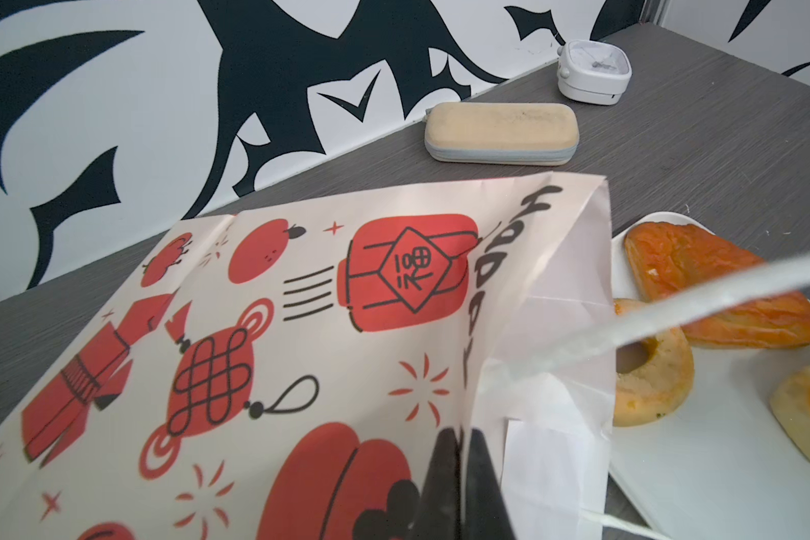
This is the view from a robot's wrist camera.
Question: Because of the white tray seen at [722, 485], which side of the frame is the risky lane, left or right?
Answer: Right

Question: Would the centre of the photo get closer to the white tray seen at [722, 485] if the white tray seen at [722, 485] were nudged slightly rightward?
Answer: No

